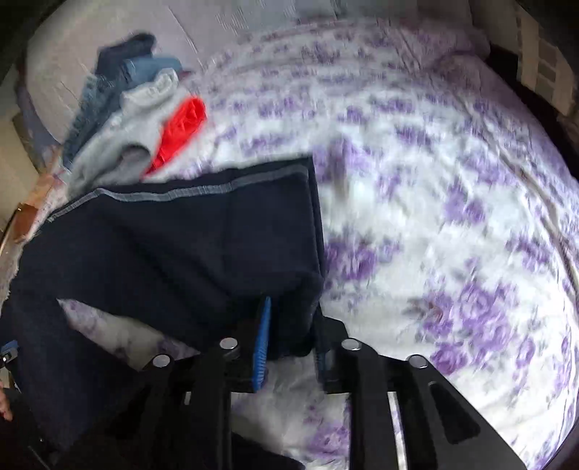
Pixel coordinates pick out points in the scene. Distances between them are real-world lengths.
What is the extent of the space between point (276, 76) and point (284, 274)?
0.45 m

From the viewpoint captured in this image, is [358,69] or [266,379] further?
[358,69]

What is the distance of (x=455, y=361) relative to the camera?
79mm

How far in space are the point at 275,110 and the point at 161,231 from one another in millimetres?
229

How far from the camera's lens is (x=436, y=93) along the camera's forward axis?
0.815ft

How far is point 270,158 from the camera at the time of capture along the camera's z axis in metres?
0.20

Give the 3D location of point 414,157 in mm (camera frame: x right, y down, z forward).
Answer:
(111, -79, 167)

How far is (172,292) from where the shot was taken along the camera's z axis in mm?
130

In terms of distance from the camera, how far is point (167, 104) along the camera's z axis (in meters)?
0.23

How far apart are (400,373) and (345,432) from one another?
4.3 centimetres

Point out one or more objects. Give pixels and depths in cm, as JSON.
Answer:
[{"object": "pants", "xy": [173, 238], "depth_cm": 14.3}]

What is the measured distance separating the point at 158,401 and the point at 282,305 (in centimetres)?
7.9

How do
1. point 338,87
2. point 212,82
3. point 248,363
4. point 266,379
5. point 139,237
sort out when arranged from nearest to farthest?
point 248,363 → point 266,379 → point 139,237 → point 338,87 → point 212,82

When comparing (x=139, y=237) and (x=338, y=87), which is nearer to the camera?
(x=139, y=237)

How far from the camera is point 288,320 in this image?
0.345 ft

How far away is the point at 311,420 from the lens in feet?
0.27

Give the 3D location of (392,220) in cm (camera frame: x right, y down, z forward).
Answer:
(6.7, -1.7, 13.6)

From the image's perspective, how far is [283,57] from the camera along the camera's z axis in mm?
384
